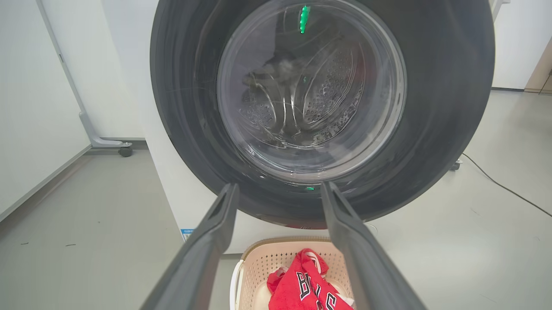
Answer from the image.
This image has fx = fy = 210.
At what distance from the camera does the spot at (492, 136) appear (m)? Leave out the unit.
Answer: 1.346
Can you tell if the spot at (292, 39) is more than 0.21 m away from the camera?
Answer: yes
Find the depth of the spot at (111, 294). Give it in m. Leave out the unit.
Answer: 0.494
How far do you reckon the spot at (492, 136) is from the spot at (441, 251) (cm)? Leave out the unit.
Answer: 128.1
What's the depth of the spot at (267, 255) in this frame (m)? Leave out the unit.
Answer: 0.489
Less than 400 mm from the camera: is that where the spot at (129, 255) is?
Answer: no
